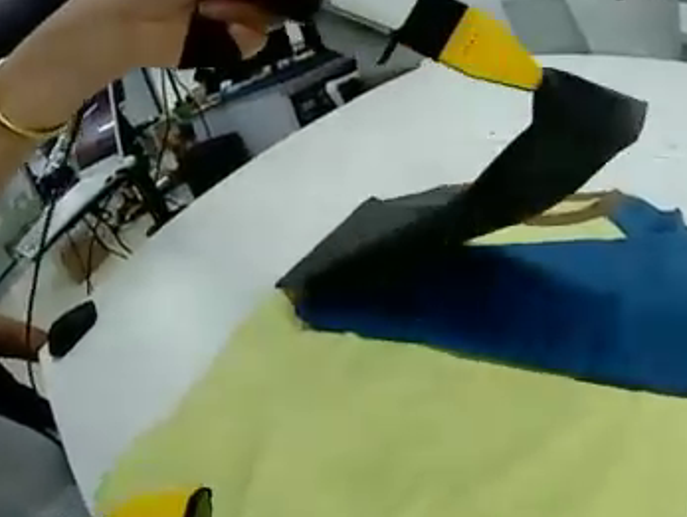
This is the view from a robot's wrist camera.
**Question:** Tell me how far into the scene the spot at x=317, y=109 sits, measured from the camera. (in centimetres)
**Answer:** 225.7 cm

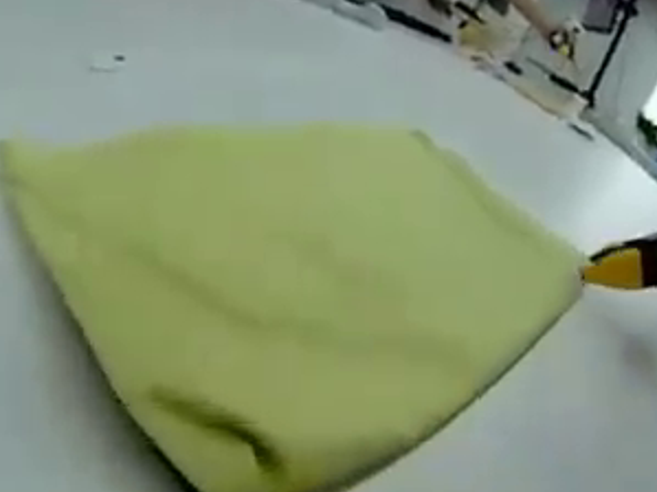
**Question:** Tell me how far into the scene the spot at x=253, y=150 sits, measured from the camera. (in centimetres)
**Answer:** 28.1 cm

